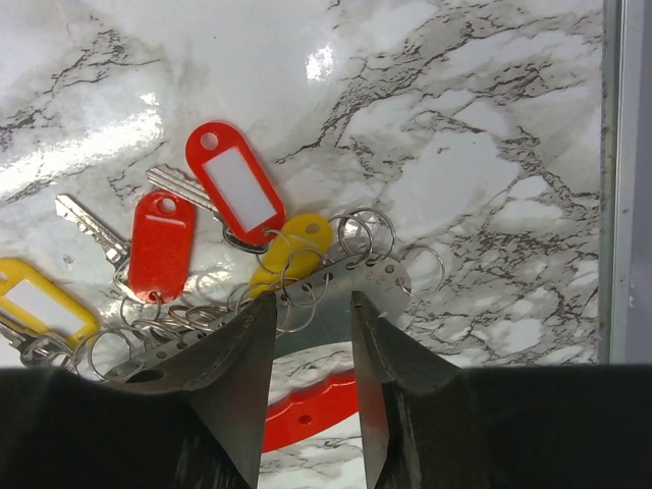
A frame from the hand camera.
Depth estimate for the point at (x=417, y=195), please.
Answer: 168 millimetres
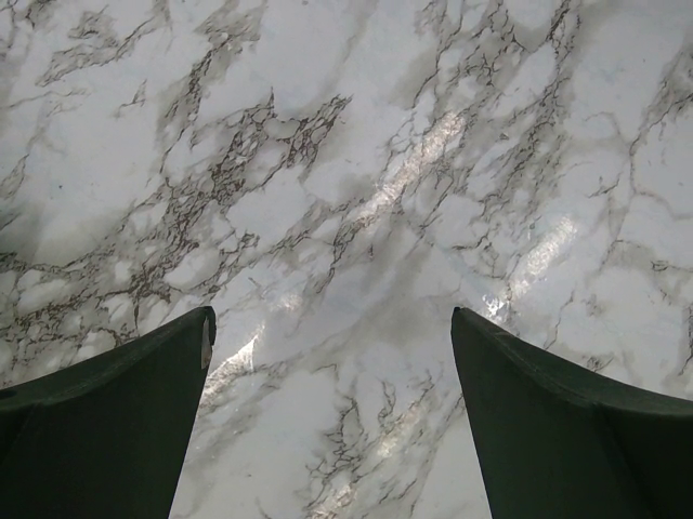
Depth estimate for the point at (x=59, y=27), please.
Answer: 302 millimetres
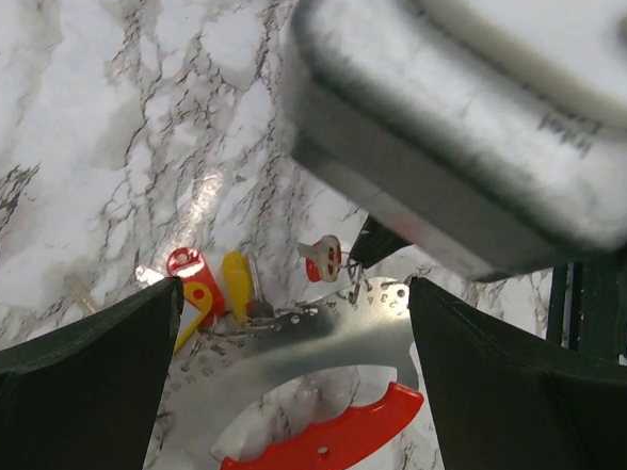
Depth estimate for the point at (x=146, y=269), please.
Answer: 239 millimetres
